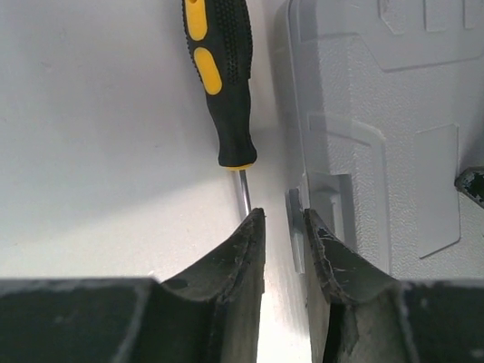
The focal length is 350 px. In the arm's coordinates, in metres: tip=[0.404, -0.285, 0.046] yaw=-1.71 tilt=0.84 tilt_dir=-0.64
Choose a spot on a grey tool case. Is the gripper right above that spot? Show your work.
Grey tool case: pixel (389, 63)
Spot straight below the gripper: (252, 202)
Gap right in the picture ≈ 0.045 m
Gap up in the picture ≈ 0.065 m
Picture right, in the arm's axes = (cos(yaw), sin(yaw)) = (cos(-1.71), sin(-1.71)) = (-0.139, -0.990)
Picture up, in the arm's axes = (-sin(yaw), cos(yaw)) = (0.990, -0.139)
Move = gap right · picture right + gap up · picture up = 0.045 · (-0.139, -0.990) + 0.065 · (0.990, -0.139) = (0.058, -0.054) m
New position = tip + move = (0.404, -0.285) + (0.058, -0.054) = (0.462, -0.339) m
Length of the move = √(0.058² + (-0.054)²) = 0.079 m
Lined up (within 0.02 m)? 0.079 ≥ 0.02, so no
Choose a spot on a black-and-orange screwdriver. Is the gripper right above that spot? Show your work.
Black-and-orange screwdriver: pixel (217, 26)
Spot straight below the gripper: (252, 202)
Gap right in the picture ≈ -0.023 m
Gap up in the picture ≈ 0.077 m
Picture right, in the arm's axes = (cos(yaw), sin(yaw)) = (cos(-1.71), sin(-1.71)) = (-0.139, -0.990)
Picture up, in the arm's axes = (-sin(yaw), cos(yaw)) = (0.990, -0.139)
Move = gap right · picture right + gap up · picture up = -0.023 · (-0.139, -0.990) + 0.077 · (0.990, -0.139) = (0.079, 0.012) m
New position = tip + move = (0.404, -0.285) + (0.079, 0.012) = (0.483, -0.273) m
Length of the move = √(0.079² + 0.012²) = 0.080 m
Lined up (within 0.02 m)? 0.080 ≥ 0.02, so no
